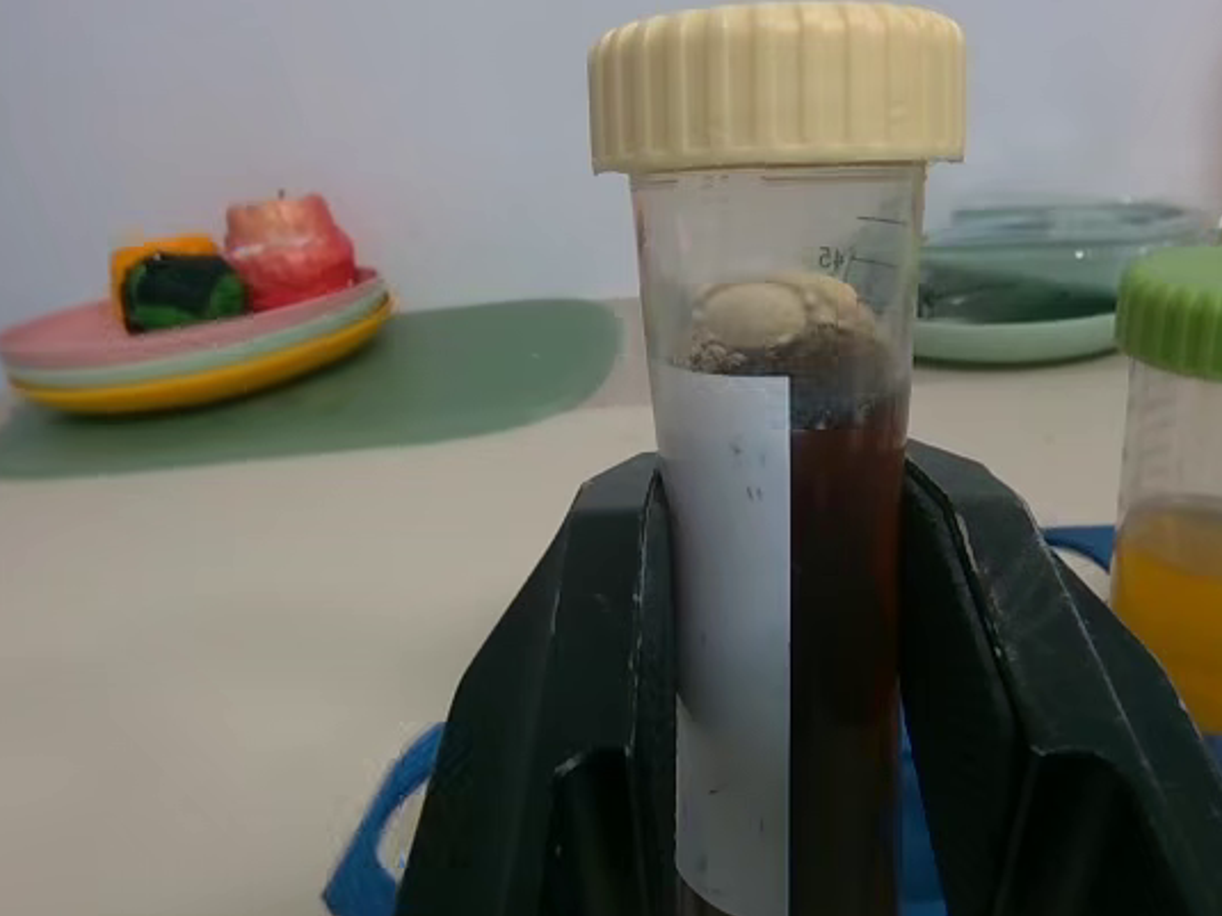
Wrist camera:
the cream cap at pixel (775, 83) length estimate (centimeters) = 3
